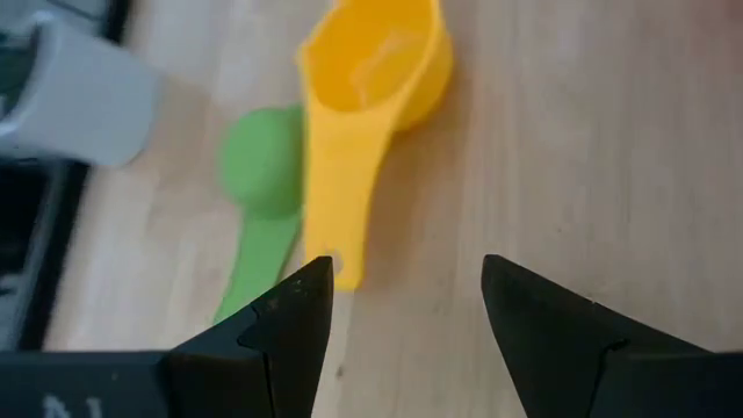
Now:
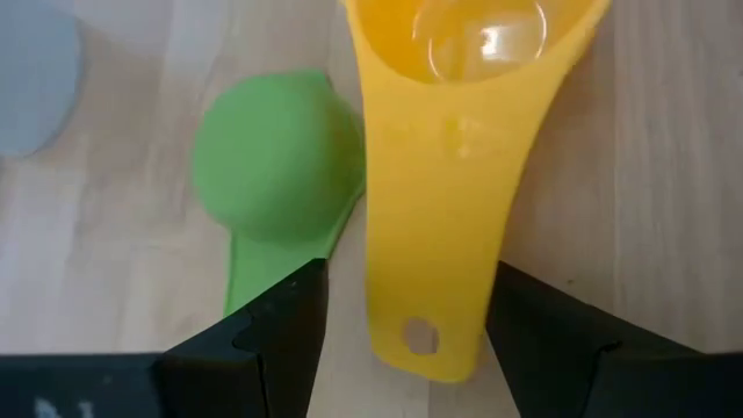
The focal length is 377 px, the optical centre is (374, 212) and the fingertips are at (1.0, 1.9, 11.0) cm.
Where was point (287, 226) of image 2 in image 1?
[271, 204]
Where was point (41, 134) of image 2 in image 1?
[132, 150]
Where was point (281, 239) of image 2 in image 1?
[269, 214]
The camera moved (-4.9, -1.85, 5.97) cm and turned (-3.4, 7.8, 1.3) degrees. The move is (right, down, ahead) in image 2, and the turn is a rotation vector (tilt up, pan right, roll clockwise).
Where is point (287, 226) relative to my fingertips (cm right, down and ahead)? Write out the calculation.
Match in image 1: (271, 204)
Lens distortion: small
Without the rotation = (271, 204) rotated by (3.4, -7.8, -1.3) degrees = (213, 184)
Shift in x = 213 - 287 = -74 px
Pixels from centre = 213 - 374 = -161 px
Depth = (focal length * move right - pixels from centre * move ahead) / shift = (377 * (-4.9) - (-161) * 5.97) / (-74) = (-1847.3 - (-961.17)) / (-74) = -886.13 / (-74) = 12.0 cm
Right of the camera = (x - centre x) * depth / focal length = (287 - 374) * 12.0 / 377 = -2.8 cm
Down from the camera = (y - centre y) * depth / focal length = (226 - 212) * 12.0 / 377 = 0.4 cm
From the fingertips = (right, down, depth) - fingertips = (-2.8, 0.4, 12.0) - (1.0, 1.9, 11.0) = (-3.8, -1.5, 1.0) cm
If I closed now, would that point be between the fingertips? maybe
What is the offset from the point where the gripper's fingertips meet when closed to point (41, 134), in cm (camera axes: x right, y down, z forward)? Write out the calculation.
Match in image 1: (132, 150)
Lens distortion: small, but the parallax is too slight for a reliable depth
Estimated depth: about 20.2 cm
Right of the camera: about -18.1 cm
Down from the camera: about -4.3 cm
From the fingertips = (right, down, depth) - fingertips = (-18.1, -4.3, 20.2) - (1.0, 1.9, 11.0) = (-19.1, -6.2, 9.2) cm
If I closed now, would that point be between the fingertips? no
